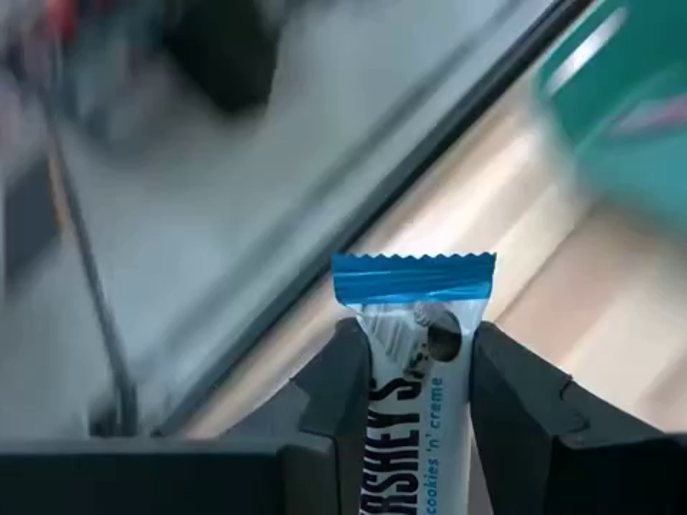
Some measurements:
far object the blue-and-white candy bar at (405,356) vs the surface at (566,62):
The surface at (566,62)
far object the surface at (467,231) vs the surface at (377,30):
The surface at (377,30)
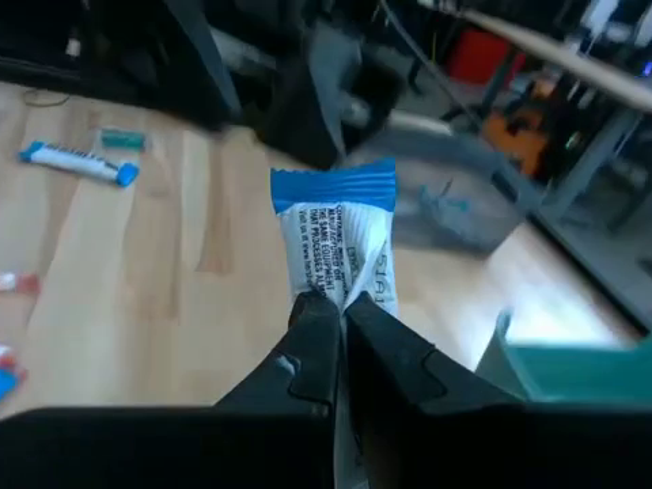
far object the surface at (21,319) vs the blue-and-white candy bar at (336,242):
The surface at (21,319)
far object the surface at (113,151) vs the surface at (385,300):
The surface at (113,151)
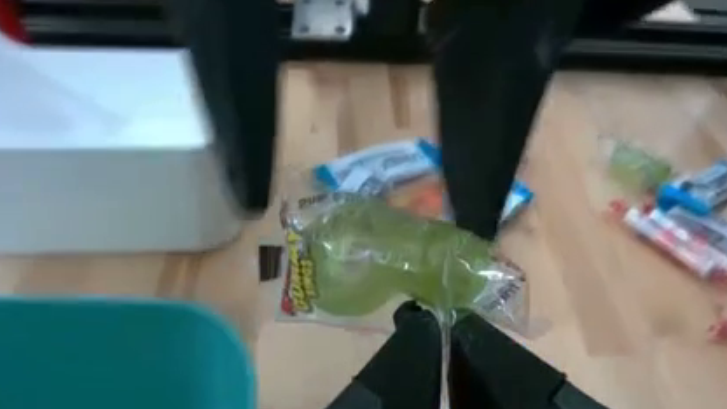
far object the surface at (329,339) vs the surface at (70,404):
The surface at (329,339)
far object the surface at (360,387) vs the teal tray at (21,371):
The teal tray at (21,371)
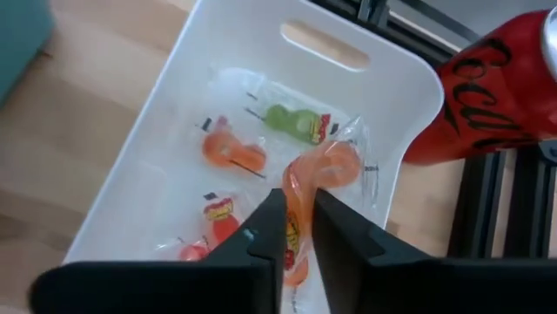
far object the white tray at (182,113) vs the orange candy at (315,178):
The white tray
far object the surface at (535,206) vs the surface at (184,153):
The surface at (535,206)
